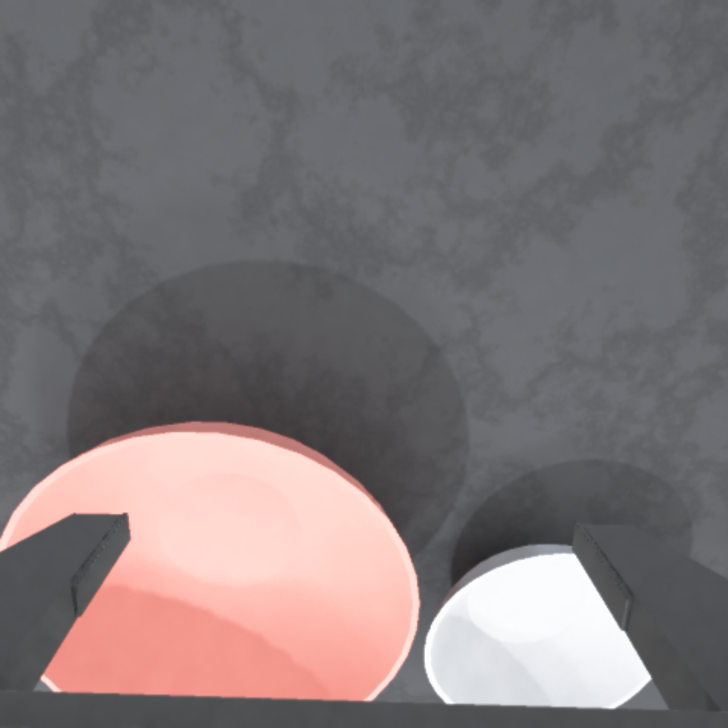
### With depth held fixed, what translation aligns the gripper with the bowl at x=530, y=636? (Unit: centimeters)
right by 10.8 / down by 20.0

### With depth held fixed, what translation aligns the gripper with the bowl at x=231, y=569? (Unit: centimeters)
left by 6.7 / down by 14.7

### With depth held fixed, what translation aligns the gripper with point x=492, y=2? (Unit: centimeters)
right by 5.2 / up by 12.4

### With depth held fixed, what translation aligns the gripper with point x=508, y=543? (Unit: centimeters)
right by 8.8 / down by 13.3

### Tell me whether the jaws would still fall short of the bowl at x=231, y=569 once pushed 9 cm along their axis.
yes

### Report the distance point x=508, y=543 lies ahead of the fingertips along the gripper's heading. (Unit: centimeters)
19.7

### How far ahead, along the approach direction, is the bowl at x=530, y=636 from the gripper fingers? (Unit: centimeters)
20.1

